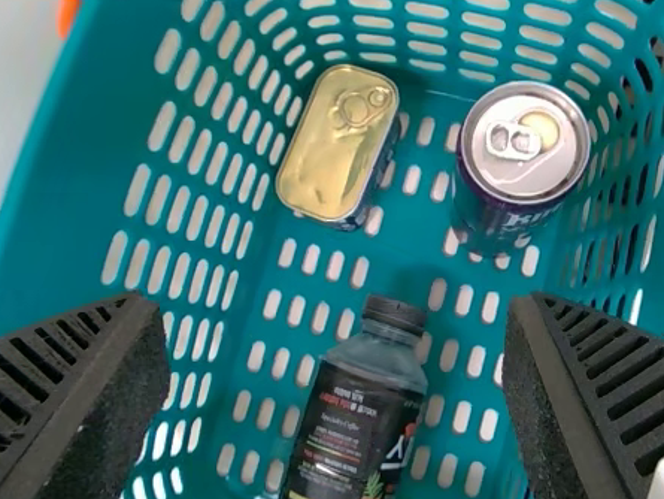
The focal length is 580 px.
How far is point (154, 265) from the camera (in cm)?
30.4
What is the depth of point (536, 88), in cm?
25.2
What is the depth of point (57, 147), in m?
0.23
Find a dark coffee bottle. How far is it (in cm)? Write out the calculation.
Location: (343, 468)
Endpoints: (300, 425), (401, 457)
Apparent size = √((401 - 300)² + (457 - 425)²) = 106 px
Real size ≈ 6.0 cm
Depth = focal length × real size / apparent size = 580 × 6.0 / 106 = 32.8 cm
